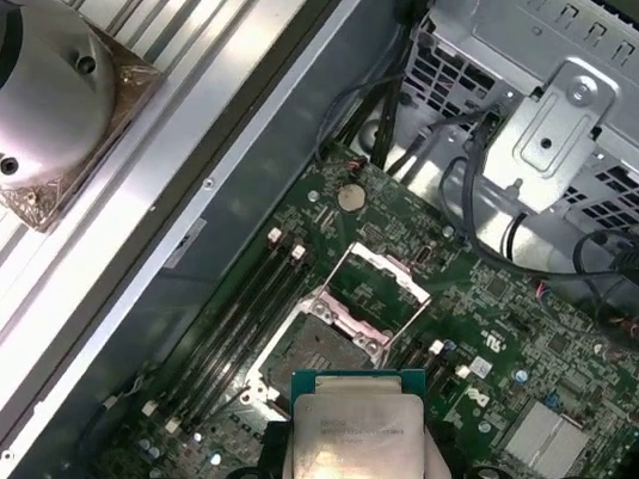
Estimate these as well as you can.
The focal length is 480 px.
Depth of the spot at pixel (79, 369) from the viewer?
0.194 m.

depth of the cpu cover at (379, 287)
0.339 m.

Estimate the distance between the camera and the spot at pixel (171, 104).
0.387 m.

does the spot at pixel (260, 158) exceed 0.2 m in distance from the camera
Yes.

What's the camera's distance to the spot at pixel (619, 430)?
0.320 m.

